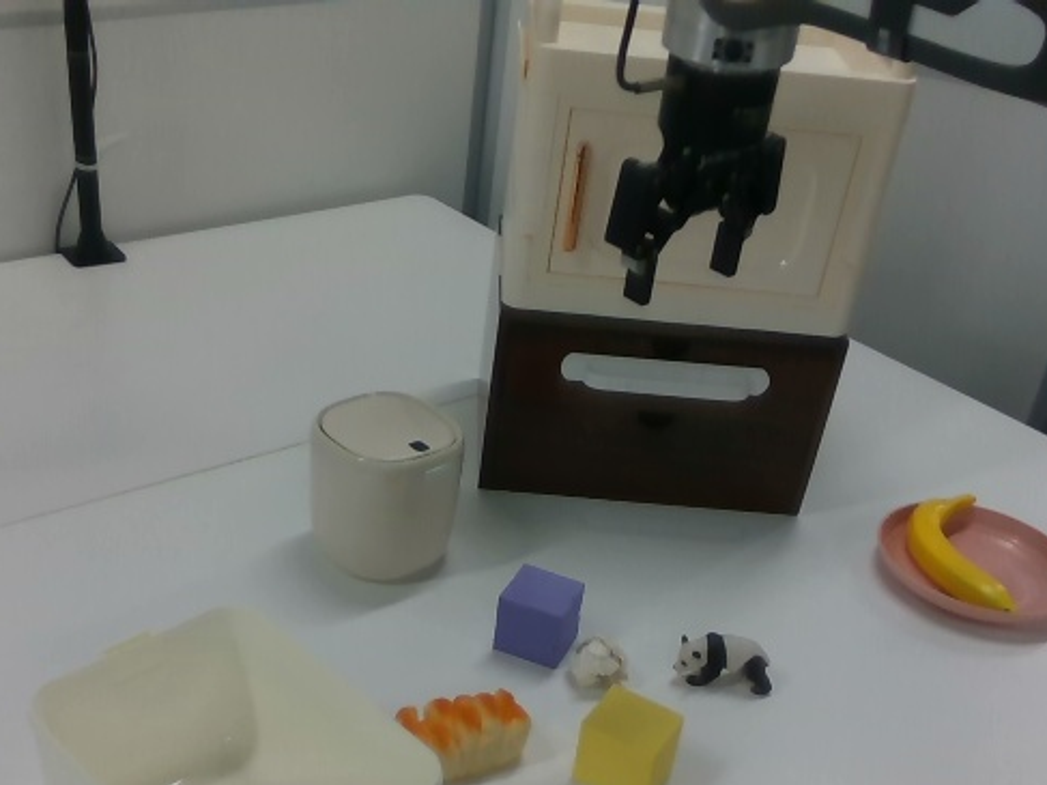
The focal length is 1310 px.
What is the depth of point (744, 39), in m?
0.829
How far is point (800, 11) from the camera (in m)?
0.687
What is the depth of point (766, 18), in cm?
70.4
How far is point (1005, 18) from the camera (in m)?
0.616
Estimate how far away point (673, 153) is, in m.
0.892
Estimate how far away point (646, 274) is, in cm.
93.3
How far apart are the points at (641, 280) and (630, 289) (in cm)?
1.1
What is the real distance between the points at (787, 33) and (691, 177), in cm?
11.1
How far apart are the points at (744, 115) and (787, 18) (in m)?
0.171
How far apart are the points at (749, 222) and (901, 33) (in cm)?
31.6
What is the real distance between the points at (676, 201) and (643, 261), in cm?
4.6
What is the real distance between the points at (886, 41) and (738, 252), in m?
0.324
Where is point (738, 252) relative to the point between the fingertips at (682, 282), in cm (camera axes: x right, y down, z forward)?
4.3, -2.4, 0.6
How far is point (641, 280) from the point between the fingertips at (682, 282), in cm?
5.6
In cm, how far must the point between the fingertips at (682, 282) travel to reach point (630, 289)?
5.7
